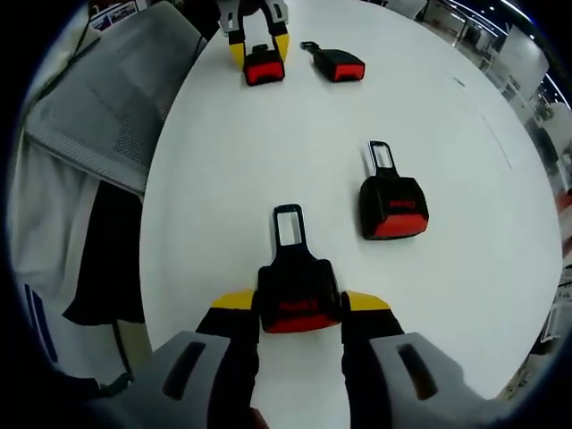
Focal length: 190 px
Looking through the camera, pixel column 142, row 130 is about 18 centimetres away.
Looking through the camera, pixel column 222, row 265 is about 14 centimetres away.
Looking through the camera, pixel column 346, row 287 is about 13 centimetres away.
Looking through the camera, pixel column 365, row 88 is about 21 centimetres away.
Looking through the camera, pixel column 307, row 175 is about 16 centimetres away.
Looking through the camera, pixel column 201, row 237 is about 14 centimetres away.
